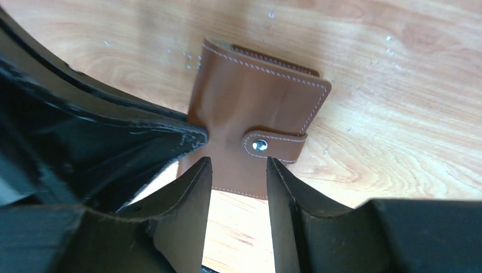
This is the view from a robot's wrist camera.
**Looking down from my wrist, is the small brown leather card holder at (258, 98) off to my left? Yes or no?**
No

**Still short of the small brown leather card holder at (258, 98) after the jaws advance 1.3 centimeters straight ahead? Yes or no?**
Yes

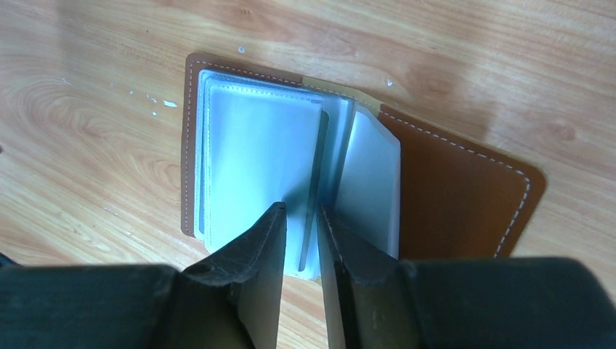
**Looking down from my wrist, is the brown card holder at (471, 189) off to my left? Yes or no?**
No

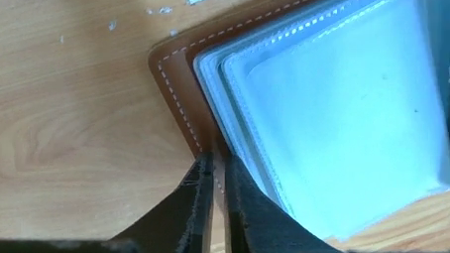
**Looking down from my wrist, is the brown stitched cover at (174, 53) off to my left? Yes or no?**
Yes

